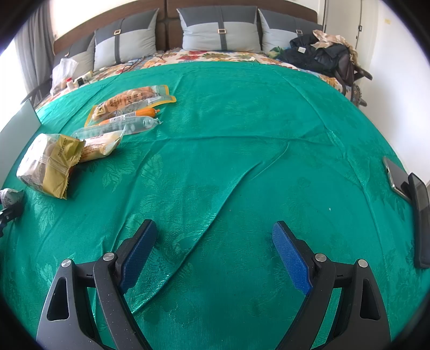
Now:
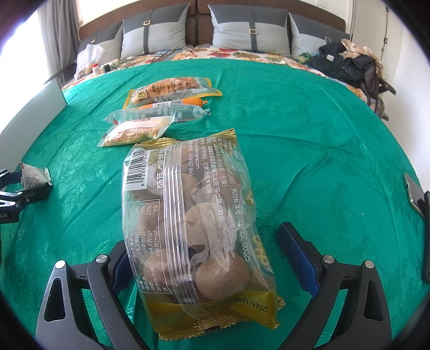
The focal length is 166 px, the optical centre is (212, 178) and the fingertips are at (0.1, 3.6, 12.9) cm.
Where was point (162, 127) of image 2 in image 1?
[110, 142]
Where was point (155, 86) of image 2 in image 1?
[113, 100]
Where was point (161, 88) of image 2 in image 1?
[118, 102]
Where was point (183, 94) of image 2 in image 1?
[138, 105]
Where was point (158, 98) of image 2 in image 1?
[116, 112]
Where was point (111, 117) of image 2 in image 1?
[74, 136]
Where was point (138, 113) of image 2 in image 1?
[97, 129]
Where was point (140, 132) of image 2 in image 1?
[93, 149]
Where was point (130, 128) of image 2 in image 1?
[86, 146]
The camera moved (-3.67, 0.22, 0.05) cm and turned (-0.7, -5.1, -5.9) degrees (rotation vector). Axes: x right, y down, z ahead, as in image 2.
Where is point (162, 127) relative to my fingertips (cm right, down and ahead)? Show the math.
Same point in image 1: (110, 142)
Lens distortion: too large to triangulate
Depth by eye ~ 15.6 cm
Right of the camera ~ -5.0 cm
Down from the camera ~ -5.1 cm
From the fingertips = (right, down, depth) - fingertips = (-5.0, -5.1, 15.6) - (0.1, 3.6, 12.9) = (-5.1, -8.7, 2.7) cm
Between the fingers? no
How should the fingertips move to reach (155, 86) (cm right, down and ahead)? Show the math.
Same point in image 1: (113, 100)
Lens distortion: too large to triangulate
Depth by eye ~ 21.8 cm
Right of the camera ~ -8.8 cm
Down from the camera ~ -14.3 cm
From the fingertips = (right, down, depth) - fingertips = (-8.8, -14.3, 21.8) - (0.1, 3.6, 12.9) = (-8.9, -17.9, 8.9) cm
Between the fingers? no
